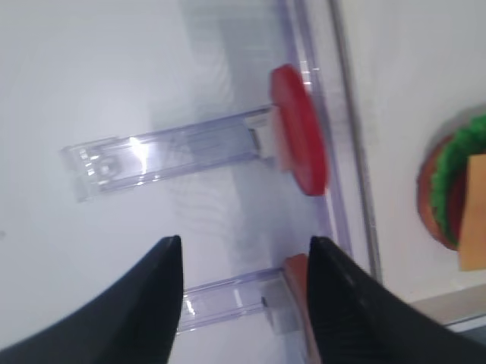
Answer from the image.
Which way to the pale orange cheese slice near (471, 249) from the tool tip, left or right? Right.
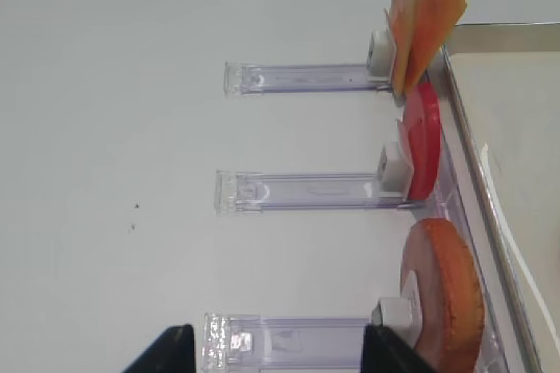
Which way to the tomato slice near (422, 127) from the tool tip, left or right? Right.
